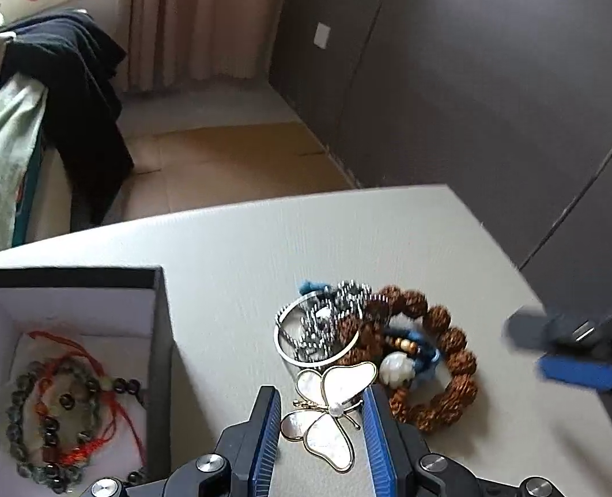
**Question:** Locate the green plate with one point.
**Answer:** not in frame

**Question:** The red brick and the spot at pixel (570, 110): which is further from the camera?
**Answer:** can't see any red brick

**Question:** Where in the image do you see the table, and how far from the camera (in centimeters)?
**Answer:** (230, 250), 23.0 cm

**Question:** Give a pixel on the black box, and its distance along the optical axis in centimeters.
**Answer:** (46, 302), 13.2 cm

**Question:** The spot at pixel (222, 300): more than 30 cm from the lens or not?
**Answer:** nope

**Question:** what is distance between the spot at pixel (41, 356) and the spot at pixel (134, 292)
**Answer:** around 7.1 cm

